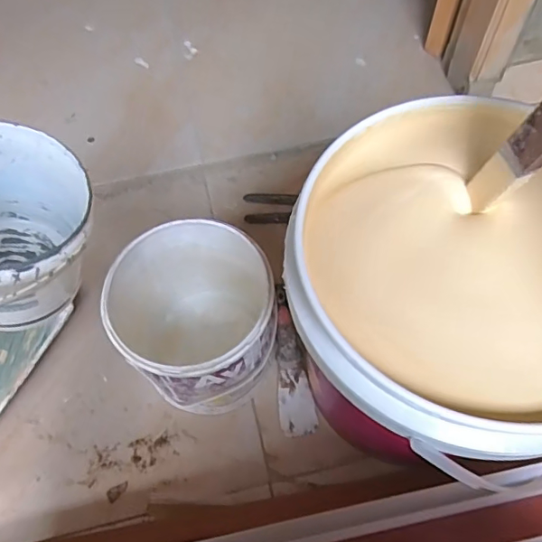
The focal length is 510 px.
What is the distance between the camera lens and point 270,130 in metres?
0.86

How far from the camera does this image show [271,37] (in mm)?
962

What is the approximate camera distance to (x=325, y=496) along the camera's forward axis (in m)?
0.60

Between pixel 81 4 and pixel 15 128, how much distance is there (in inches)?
32.63

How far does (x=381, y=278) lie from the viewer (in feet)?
1.33

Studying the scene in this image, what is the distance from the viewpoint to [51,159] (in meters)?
0.39

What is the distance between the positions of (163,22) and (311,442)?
82.7cm

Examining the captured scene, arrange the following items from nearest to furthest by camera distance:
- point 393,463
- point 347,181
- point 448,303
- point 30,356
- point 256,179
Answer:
point 448,303 → point 347,181 → point 393,463 → point 30,356 → point 256,179

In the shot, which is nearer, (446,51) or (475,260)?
(475,260)

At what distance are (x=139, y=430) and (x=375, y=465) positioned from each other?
0.29m

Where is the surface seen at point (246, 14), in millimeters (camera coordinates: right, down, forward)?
(-48, -499, 998)

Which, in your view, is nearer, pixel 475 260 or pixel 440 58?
pixel 475 260

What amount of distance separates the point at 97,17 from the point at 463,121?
85.8cm

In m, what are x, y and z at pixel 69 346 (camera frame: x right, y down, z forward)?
(-0.277, 0.103, 0.702)

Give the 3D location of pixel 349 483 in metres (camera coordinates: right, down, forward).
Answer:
(0.092, 0.251, 0.605)

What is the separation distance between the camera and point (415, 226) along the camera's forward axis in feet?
1.39

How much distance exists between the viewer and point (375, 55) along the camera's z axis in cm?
93.7

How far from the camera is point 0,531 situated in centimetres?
60.1

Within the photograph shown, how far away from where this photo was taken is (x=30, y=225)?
46.2 centimetres

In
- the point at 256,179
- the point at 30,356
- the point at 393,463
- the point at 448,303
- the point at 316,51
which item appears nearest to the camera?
the point at 448,303

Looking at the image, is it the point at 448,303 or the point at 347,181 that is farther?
the point at 347,181

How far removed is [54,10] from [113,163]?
460mm
